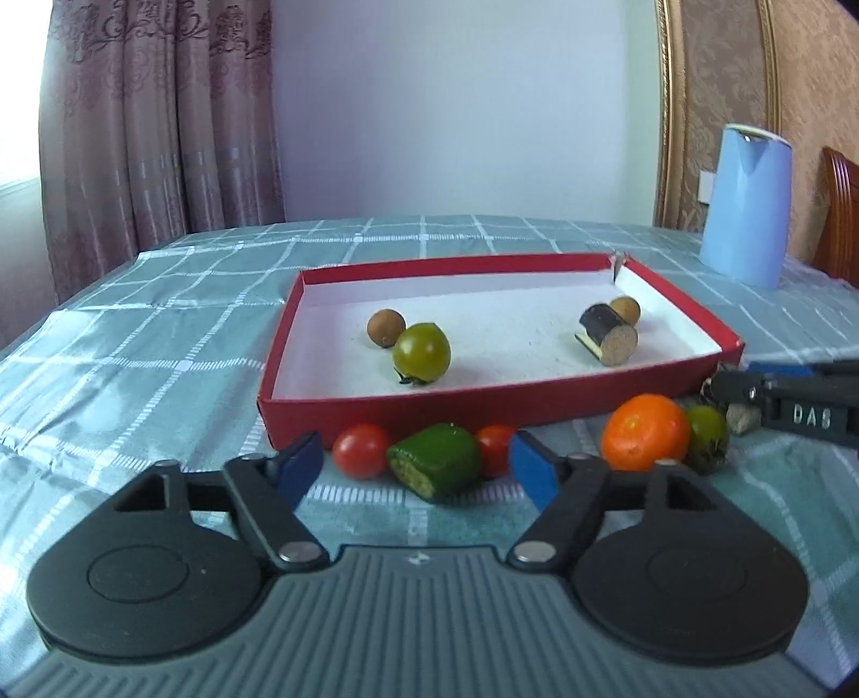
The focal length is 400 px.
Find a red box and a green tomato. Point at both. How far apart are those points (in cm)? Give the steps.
Red box: pixel (508, 313), depth ≈ 32.6 cm
Green tomato: pixel (422, 350), depth ≈ 23.0 cm
Gap across the image ≈ 7.7 cm
Depth gap = 32.6 − 23.0 = 9.6 cm
Straight-line distance = √(gap across the image² + depth gap²) = √(7.7² + 9.6²) = 12.3 cm
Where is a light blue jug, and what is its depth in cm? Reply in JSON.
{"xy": [747, 224], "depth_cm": 40.9}
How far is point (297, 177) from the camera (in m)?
1.262
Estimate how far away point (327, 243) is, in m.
0.525
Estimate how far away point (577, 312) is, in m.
0.330
